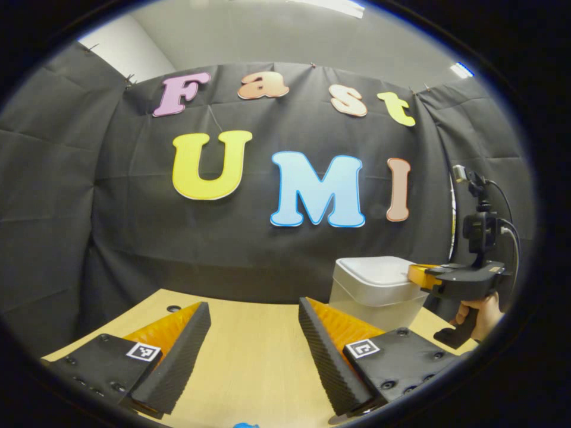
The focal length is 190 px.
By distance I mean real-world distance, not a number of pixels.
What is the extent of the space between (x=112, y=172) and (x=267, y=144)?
2.134 feet

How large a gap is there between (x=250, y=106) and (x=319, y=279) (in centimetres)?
73.3

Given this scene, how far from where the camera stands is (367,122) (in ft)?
2.02

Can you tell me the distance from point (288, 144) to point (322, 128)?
0.15 meters

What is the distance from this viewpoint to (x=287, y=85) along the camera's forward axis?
0.58 meters

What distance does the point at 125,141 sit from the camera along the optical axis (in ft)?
1.72

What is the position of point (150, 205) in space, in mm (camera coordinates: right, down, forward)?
(-475, -36, 549)

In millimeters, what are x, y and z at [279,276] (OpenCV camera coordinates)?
(-15, 234, 597)

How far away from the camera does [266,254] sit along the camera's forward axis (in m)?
0.59

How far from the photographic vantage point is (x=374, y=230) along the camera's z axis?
0.62 metres

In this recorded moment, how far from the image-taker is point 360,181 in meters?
0.60

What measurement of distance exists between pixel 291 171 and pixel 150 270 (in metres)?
0.65

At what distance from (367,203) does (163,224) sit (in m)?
0.71

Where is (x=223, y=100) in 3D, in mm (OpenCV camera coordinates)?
(-209, -489, 569)

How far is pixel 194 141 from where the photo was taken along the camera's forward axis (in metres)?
0.55

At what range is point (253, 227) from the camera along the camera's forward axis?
582 millimetres

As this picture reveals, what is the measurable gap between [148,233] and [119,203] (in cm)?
19.8

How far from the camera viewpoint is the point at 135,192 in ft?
1.77
